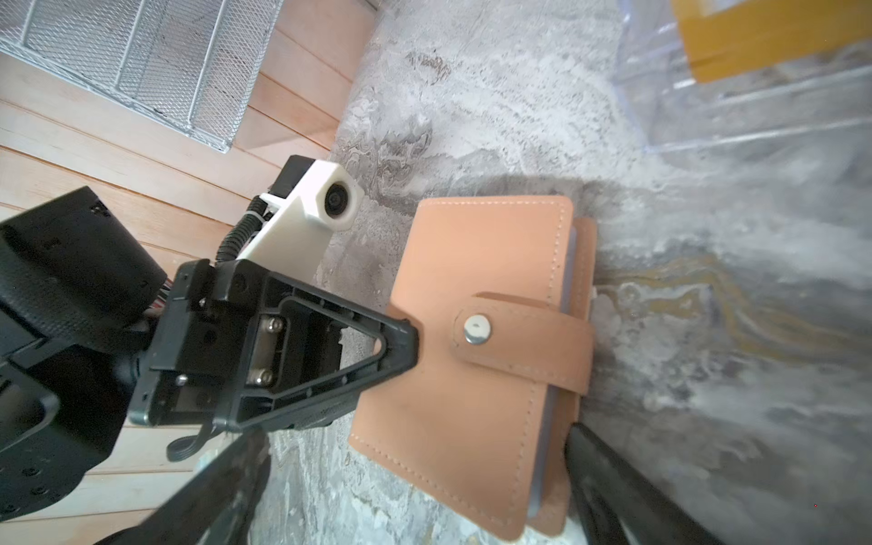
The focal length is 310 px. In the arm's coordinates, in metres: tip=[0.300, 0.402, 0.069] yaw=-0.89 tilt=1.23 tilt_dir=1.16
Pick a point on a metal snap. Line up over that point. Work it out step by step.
Metal snap: at (475, 328)
Where the gripper would land: (446, 442)
Error right in the picture ≈ 0.018 m
Error up in the picture ≈ 0.032 m
Picture right, in the arm's axes = (cos(yaw), sin(yaw)) = (cos(-0.89), sin(-0.89)) = (0.629, -0.777)
Picture up, in the arm's axes = (-sin(yaw), cos(yaw)) = (0.777, 0.629)
Move = error right × picture right + error up × picture up = 0.018 × (0.629, -0.777) + 0.032 × (0.777, 0.629) = (0.036, 0.006) m
New position = tip + move = (0.300, 0.402) + (0.036, 0.006) = (0.336, 0.408) m
Distance to move = √(0.036² + 0.006²) = 0.036 m
Lined up to begin with (within 0.02 m)? 0.036 ≥ 0.02, so no
